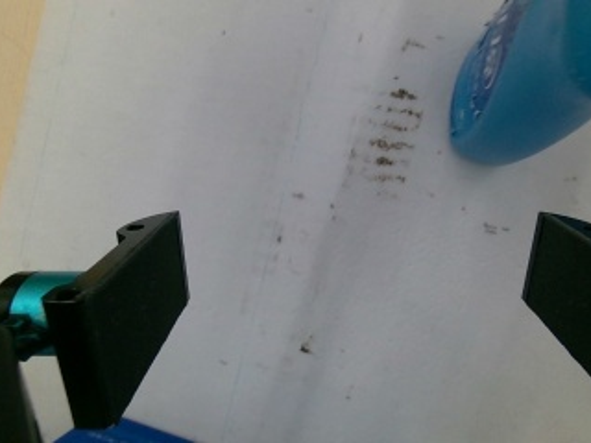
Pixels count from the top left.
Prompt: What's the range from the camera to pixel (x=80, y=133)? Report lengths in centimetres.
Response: I'd estimate 29.6 centimetres.

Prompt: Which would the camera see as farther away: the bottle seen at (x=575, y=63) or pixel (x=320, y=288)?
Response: Pixel (x=320, y=288) is further away.

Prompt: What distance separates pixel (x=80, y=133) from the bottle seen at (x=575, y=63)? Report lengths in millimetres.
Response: 300 millimetres

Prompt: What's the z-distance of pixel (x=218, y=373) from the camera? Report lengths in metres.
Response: Roughly 0.280 metres.

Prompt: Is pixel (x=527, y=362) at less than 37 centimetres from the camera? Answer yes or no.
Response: Yes.

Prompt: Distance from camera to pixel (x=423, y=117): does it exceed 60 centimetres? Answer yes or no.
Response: No.

